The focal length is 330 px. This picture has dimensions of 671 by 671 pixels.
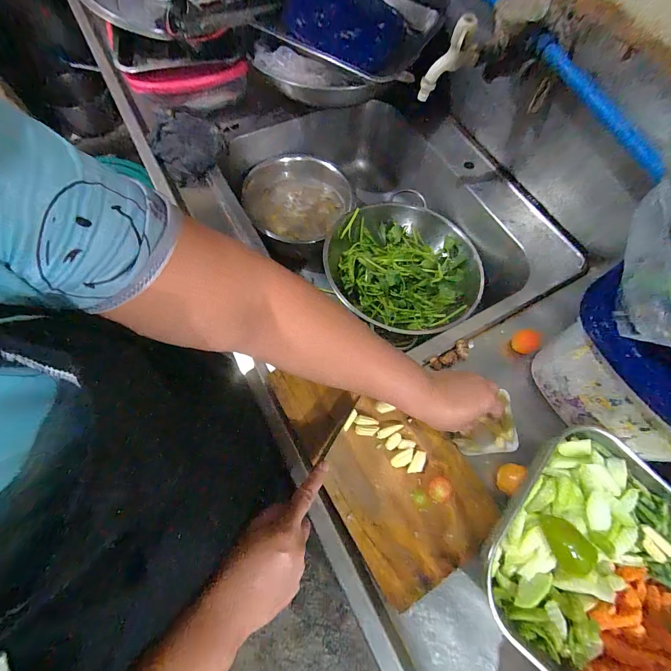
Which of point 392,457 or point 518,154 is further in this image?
point 518,154

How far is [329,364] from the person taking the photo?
0.35m

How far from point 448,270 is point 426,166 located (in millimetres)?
257

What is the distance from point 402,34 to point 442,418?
760 mm

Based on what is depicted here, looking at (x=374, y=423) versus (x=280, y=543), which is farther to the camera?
(x=374, y=423)

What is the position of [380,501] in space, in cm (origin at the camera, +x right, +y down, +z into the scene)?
(5.8, 21.7, 42.9)

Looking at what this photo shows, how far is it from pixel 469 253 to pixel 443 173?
0.20m

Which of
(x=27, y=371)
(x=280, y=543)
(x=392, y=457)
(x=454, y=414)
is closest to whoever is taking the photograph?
(x=27, y=371)

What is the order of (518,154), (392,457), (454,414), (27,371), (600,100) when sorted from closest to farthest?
(27,371) < (454,414) < (392,457) < (600,100) < (518,154)

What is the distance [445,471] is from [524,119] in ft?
2.06

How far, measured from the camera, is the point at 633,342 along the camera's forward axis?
338 millimetres

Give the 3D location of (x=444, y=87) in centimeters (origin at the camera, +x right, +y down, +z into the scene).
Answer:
(21.2, -47.9, 63.6)

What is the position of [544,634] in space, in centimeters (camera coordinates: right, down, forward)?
(23.3, 33.3, 36.6)

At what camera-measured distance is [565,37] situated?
488 mm

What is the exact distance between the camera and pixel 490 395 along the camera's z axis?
0.40 metres

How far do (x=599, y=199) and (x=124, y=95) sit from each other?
0.97 meters

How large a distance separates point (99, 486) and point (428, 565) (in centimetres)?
37.3

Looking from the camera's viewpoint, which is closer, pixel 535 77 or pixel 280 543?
pixel 280 543

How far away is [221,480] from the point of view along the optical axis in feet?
1.22

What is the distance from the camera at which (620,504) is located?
0.40 metres

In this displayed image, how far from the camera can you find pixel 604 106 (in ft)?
1.62

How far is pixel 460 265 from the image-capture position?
0.72m

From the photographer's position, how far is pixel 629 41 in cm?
45.3
